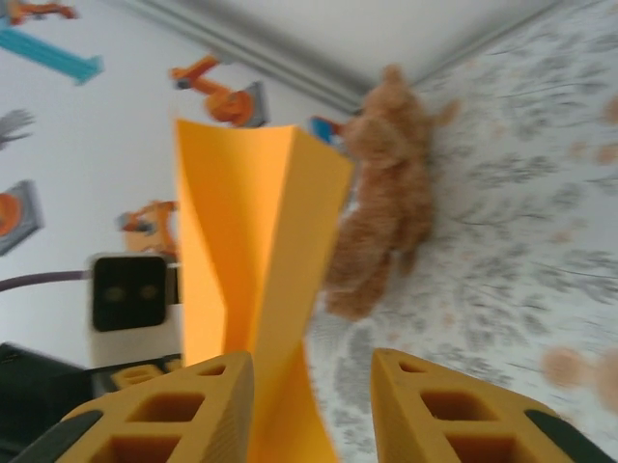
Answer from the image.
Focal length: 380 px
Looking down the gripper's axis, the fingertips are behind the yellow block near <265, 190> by 0.047 metres.
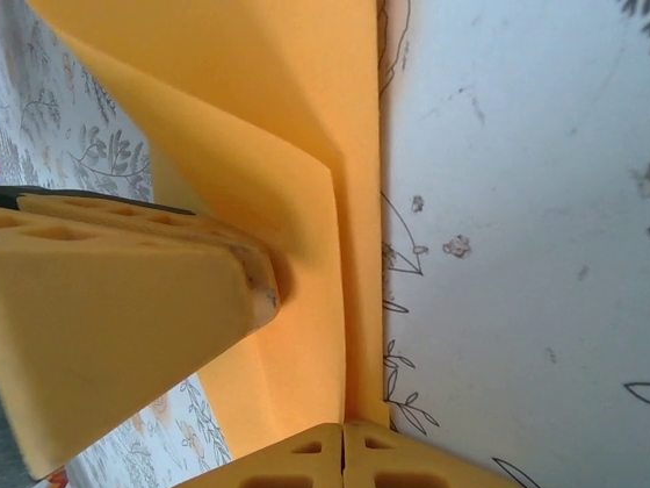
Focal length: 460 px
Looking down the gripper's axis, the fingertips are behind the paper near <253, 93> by 0.025 metres.
